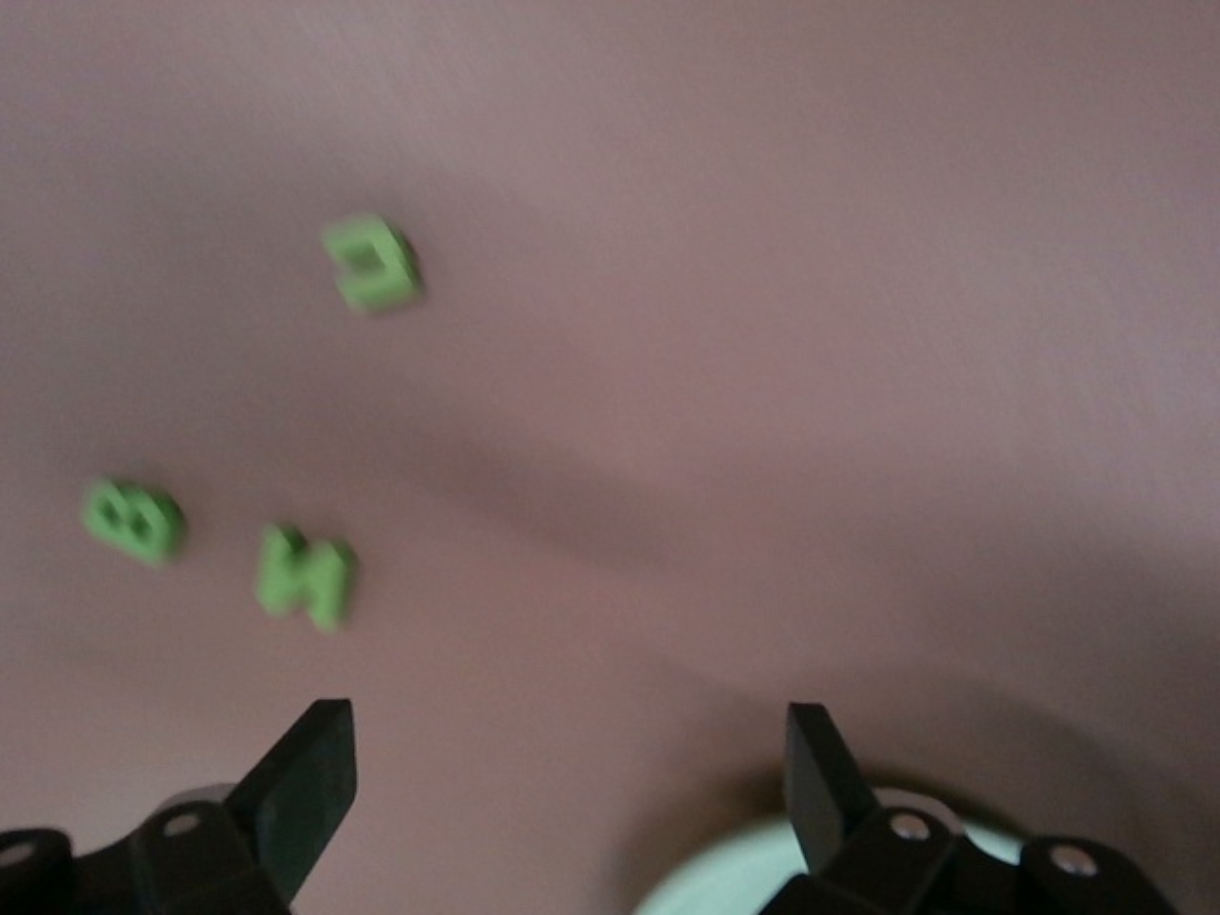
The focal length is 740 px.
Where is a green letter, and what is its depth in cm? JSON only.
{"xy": [298, 572], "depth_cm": 26.7}
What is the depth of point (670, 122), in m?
0.221
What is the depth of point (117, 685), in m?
0.301
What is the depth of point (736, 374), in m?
0.236
